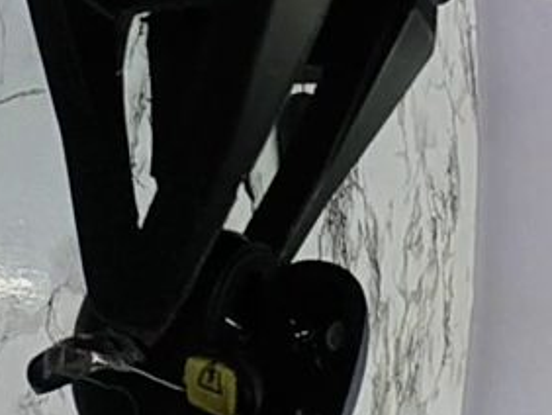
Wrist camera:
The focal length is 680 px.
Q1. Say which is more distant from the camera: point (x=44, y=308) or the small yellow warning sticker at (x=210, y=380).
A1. point (x=44, y=308)

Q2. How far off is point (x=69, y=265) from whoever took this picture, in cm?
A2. 32.5 centimeters

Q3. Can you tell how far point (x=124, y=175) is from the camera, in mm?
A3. 115 millimeters

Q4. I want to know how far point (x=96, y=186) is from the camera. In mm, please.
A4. 114 millimeters

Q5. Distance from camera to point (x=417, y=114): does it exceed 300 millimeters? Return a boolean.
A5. true

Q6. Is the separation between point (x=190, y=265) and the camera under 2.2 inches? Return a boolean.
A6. false

